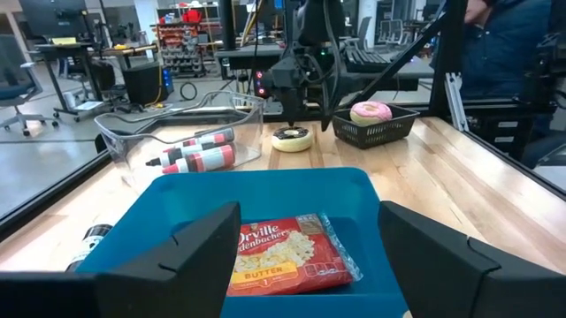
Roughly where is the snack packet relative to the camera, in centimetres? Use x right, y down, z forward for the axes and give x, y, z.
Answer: (0.8, 9.7, 28.0)
